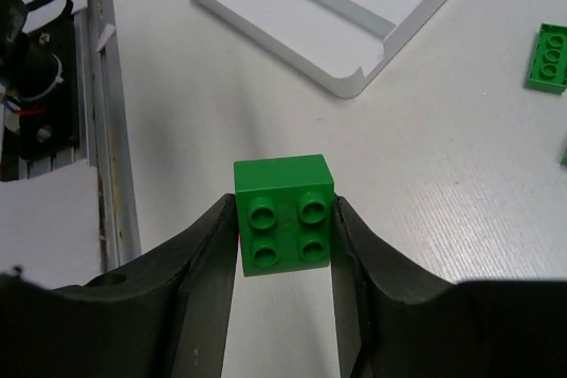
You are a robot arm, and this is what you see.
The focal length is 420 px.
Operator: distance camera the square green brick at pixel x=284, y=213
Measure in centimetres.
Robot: 13.5 centimetres
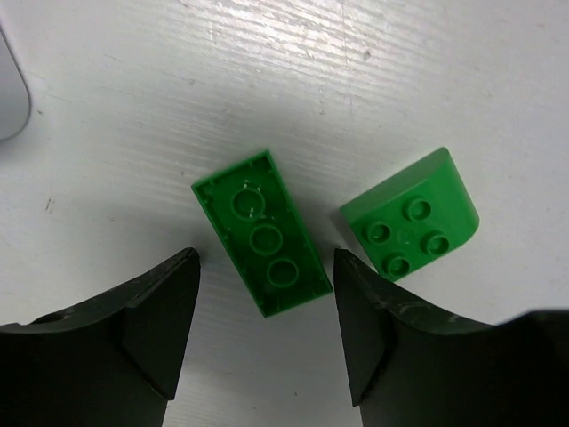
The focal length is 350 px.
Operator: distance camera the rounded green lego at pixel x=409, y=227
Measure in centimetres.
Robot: 12.7 centimetres
